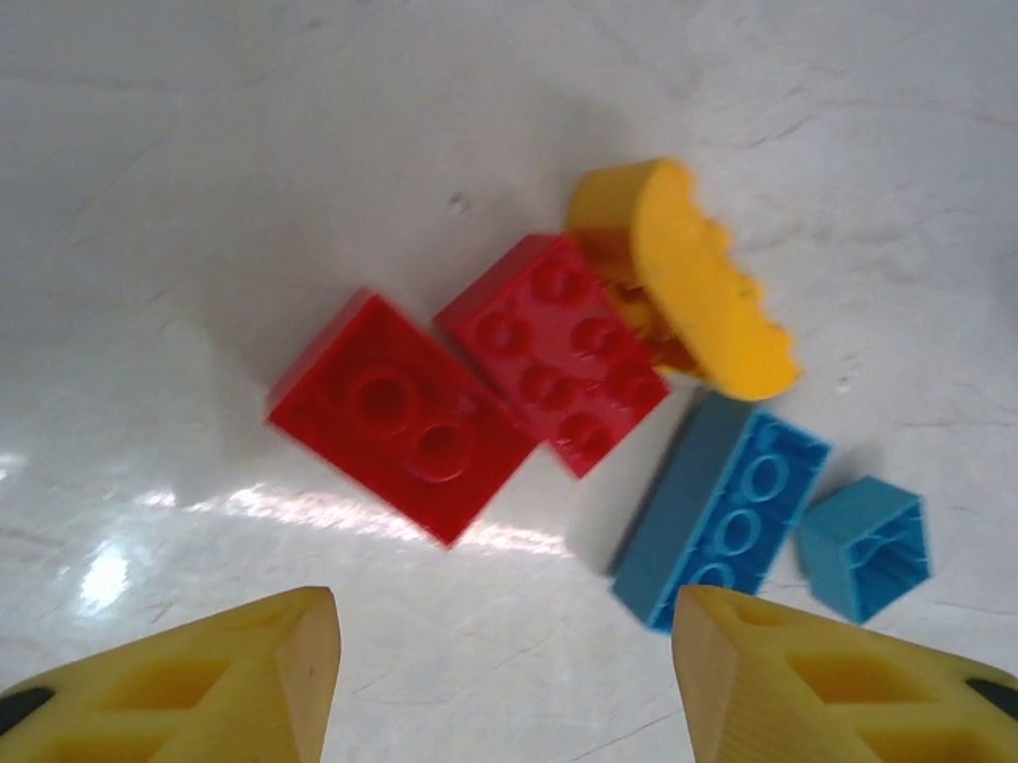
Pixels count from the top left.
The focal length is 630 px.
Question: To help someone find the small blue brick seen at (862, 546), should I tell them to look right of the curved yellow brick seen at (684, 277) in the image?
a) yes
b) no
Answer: a

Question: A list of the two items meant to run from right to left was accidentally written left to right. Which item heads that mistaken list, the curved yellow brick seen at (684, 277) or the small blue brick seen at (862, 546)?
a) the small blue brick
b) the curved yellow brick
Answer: b

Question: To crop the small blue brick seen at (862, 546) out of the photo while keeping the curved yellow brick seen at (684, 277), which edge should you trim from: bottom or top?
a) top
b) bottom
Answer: b

